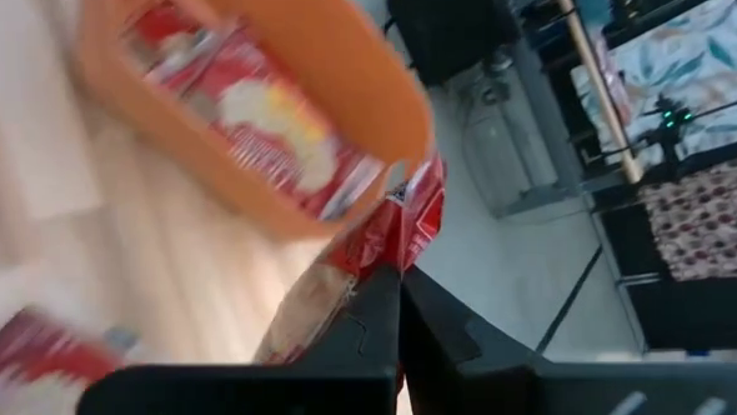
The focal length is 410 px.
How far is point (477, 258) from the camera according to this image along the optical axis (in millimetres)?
2463

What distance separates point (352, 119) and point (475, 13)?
197.9cm

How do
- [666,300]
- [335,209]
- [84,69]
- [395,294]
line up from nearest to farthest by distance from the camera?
[395,294]
[84,69]
[335,209]
[666,300]

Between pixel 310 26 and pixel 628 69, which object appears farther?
pixel 628 69

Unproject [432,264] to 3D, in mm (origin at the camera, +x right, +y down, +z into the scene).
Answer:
(336, 297, 2117)

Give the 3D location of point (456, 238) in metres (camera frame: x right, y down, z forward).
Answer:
(0.506, 0.176, 2.332)

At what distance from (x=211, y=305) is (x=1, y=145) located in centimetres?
17.0

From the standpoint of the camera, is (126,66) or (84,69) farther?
(84,69)

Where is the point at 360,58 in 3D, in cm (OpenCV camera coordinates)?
(-0.8, -14.4, 38.9)

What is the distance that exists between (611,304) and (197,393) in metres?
4.959

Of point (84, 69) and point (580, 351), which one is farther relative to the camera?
point (580, 351)

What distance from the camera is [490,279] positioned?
8.290 feet

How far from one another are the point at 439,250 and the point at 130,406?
2.193 meters

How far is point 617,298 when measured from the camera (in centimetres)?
436.4

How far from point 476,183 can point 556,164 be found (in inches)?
19.49

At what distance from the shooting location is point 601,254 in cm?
429.1

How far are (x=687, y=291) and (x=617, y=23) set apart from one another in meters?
3.027

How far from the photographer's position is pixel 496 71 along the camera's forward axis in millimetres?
2707

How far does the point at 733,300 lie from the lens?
12.684ft

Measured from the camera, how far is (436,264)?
214.6 cm

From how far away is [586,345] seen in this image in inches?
134.72

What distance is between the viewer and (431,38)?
2242 mm

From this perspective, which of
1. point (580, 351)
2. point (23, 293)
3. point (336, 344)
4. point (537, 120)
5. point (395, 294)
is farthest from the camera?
point (580, 351)
